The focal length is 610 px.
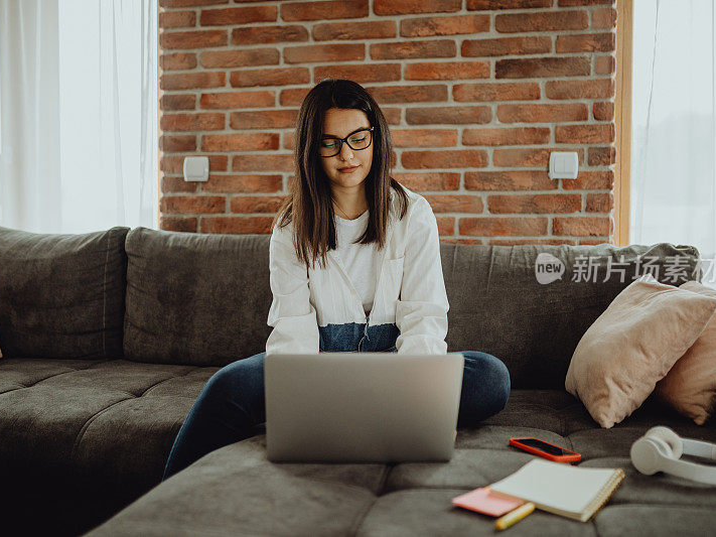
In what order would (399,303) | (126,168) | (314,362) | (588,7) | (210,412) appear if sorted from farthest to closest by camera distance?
(126,168) > (588,7) > (399,303) > (210,412) > (314,362)

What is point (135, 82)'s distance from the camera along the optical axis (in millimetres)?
2601

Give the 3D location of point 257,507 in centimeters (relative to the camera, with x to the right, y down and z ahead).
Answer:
(-15, 36, 91)

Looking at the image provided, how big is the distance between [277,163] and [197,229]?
434 millimetres

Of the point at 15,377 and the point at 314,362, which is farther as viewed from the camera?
the point at 15,377

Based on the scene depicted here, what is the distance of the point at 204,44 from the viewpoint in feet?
8.06

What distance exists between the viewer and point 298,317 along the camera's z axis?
155 cm

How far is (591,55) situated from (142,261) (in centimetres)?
176

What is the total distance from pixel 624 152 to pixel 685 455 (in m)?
1.39

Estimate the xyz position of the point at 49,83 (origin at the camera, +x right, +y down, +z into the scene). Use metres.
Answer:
(-1.37, -0.82, 2.68)

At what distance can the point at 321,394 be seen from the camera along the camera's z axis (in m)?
1.03

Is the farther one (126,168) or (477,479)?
(126,168)

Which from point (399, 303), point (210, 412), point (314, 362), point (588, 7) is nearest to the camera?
point (314, 362)

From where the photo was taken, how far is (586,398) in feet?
4.87

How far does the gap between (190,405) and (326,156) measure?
0.74 meters

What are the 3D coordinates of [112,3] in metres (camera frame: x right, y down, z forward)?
(-1.05, -1.13, 2.59)

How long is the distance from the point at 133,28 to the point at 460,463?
2.33 meters

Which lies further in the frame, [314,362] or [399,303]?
[399,303]

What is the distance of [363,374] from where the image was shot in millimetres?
1015

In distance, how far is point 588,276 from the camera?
1.82 metres

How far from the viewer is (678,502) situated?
955 millimetres

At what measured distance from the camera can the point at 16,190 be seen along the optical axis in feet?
8.85

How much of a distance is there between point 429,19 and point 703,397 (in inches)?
62.7
